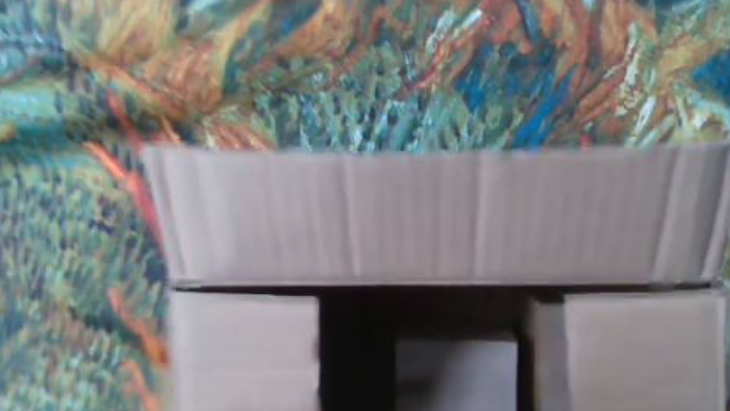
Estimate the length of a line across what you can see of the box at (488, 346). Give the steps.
True size ≈ 20.5 cm
Opposite edges: (171, 349), (722, 345)
Size in the image = √((722 − 171)² + (349 − 345)²) = 551 px
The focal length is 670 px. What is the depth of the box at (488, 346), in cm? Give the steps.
Distance = focal length × true size / size in the image = 670 × 20.5 / 551 = 24.9 cm
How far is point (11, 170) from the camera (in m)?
0.397
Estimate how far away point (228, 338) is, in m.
0.252
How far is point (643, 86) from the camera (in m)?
0.376
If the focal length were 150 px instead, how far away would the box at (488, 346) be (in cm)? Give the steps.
Distance = focal length × true size / size in the image = 150 × 20.5 / 551 = 5.6 cm
